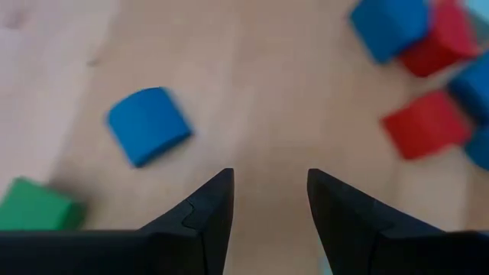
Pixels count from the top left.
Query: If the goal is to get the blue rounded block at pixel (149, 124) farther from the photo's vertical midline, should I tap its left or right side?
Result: right
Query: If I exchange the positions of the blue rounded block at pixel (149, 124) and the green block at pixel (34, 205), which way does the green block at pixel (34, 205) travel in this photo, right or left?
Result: right
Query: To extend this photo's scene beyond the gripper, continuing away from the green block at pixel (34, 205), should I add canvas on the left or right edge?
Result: right
